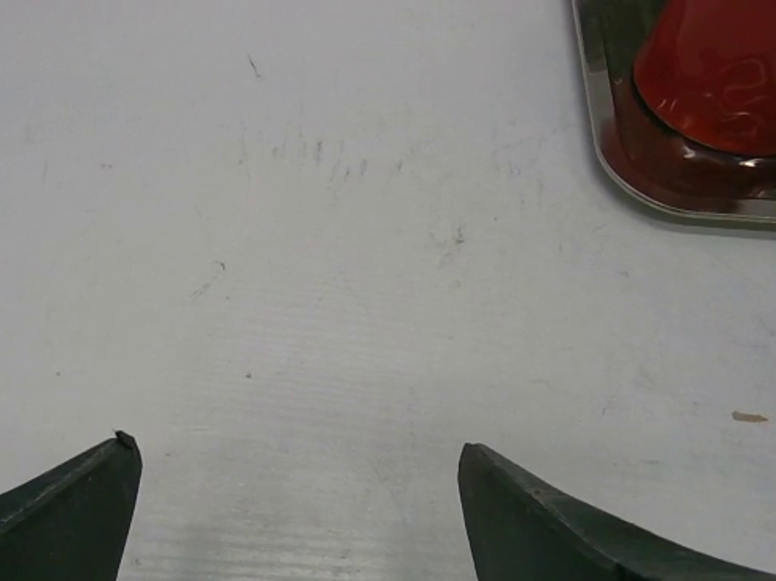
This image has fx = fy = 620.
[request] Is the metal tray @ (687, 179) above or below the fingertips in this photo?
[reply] Above
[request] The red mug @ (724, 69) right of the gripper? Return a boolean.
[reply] True
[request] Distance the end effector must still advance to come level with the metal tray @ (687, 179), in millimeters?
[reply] 154 mm
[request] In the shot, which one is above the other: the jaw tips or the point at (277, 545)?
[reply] The jaw tips
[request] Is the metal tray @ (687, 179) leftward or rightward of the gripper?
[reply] Right
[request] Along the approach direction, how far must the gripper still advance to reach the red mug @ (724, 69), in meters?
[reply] 0.179 m
